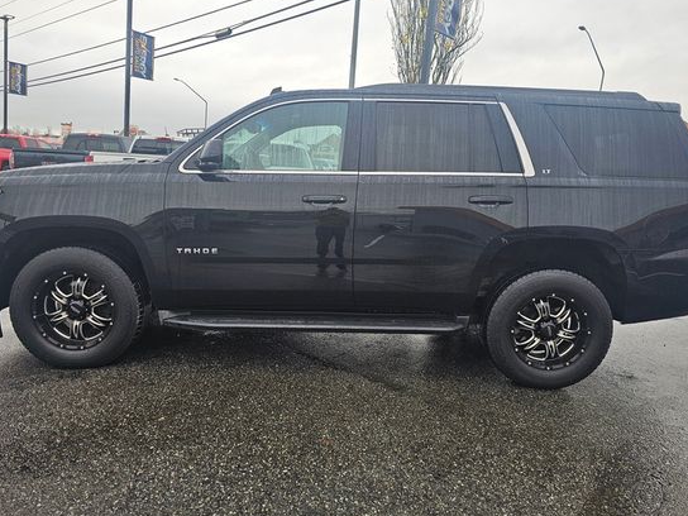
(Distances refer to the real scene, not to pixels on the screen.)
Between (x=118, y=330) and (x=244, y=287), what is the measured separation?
89 centimetres

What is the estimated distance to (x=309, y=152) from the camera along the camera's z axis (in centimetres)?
354

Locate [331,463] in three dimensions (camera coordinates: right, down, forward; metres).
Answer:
(-0.06, 0.98, 2.56)

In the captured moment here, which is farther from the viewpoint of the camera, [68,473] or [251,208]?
[251,208]

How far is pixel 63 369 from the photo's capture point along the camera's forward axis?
11.6 ft

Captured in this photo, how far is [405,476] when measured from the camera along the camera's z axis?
97.9 inches

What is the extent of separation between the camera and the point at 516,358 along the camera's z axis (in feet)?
11.6

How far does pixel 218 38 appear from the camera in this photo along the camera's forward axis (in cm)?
1508

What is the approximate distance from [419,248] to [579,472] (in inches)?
59.5

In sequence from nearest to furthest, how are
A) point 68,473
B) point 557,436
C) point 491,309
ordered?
point 68,473 → point 557,436 → point 491,309

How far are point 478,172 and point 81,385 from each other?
286 centimetres

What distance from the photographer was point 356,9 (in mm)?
14783

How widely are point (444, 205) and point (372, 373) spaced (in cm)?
126

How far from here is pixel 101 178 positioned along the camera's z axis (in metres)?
3.43

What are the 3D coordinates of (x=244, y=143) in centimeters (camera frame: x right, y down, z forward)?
(-66, -76, 352)

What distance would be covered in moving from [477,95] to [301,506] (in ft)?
9.02

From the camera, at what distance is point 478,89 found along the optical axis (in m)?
3.62

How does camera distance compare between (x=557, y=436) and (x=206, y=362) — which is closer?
(x=557, y=436)

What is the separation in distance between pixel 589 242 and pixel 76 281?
3.38m

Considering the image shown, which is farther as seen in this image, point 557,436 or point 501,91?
point 501,91

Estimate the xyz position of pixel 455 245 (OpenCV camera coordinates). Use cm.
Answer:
(72, -8, 342)

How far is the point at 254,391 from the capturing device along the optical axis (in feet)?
10.9

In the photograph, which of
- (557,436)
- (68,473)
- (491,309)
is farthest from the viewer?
(491,309)
